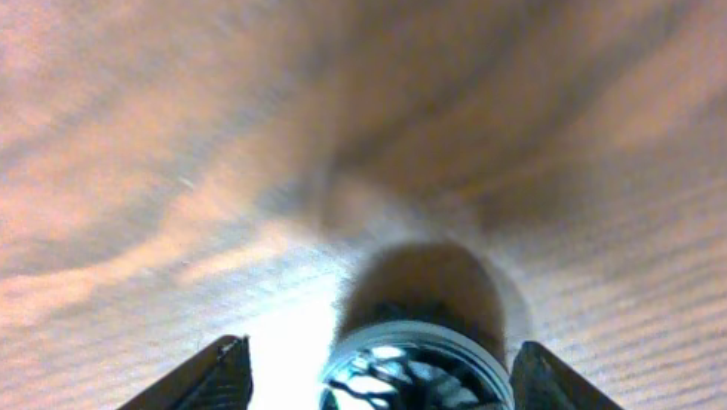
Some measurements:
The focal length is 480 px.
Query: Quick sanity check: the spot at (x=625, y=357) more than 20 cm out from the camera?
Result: No
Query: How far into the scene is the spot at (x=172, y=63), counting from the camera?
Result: About 12.9 cm
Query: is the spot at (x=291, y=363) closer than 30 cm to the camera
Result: Yes
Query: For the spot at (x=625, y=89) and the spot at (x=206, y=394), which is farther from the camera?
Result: The spot at (x=625, y=89)
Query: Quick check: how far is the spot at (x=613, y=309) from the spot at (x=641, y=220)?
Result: About 2.4 cm
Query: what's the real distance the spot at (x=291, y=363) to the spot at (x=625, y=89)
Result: About 11.3 cm
